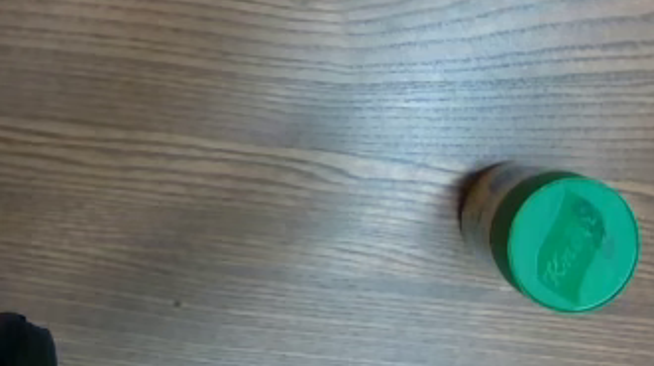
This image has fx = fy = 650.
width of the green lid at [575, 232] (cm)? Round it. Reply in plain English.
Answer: Around 6cm across.
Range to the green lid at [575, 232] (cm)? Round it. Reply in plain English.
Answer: I'd say 30cm.
